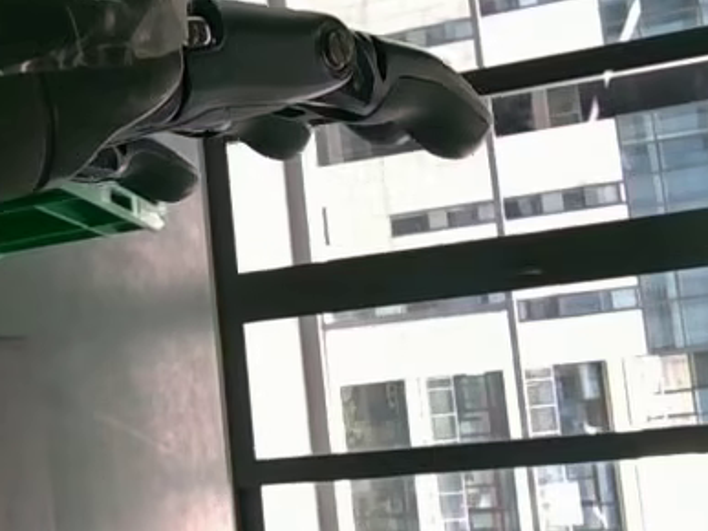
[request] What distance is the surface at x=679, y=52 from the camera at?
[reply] 6.2 ft
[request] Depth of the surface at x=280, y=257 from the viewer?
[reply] 6.4 ft
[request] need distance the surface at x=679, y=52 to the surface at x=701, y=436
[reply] 2.8 ft
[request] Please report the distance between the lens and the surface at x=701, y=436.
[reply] 5.8 ft
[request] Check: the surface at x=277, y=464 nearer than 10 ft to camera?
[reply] yes
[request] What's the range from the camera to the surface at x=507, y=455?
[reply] 6.0 ft
